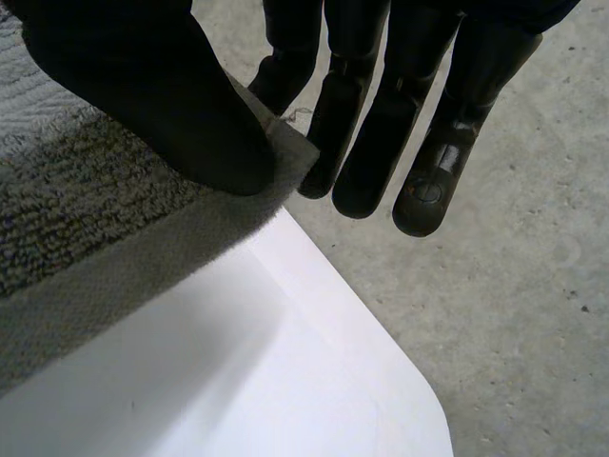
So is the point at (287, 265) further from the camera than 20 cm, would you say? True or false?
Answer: true
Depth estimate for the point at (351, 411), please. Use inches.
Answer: approximately 11.5 in
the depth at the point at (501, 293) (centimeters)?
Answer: approximately 46.3 cm
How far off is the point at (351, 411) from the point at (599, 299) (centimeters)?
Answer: approximately 34.8 cm
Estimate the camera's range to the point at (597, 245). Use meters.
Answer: approximately 0.427 m
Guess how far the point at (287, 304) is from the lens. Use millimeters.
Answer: approximately 328 mm
